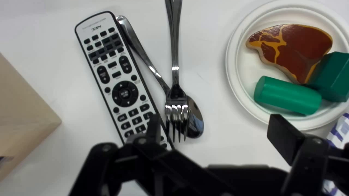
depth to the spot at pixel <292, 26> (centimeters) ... 23
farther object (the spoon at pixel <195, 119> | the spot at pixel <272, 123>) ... spoon at pixel <195, 119>
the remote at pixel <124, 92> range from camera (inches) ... 9
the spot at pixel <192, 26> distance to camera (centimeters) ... 25
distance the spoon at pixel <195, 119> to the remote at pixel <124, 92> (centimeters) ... 9
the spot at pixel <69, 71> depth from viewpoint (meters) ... 0.25
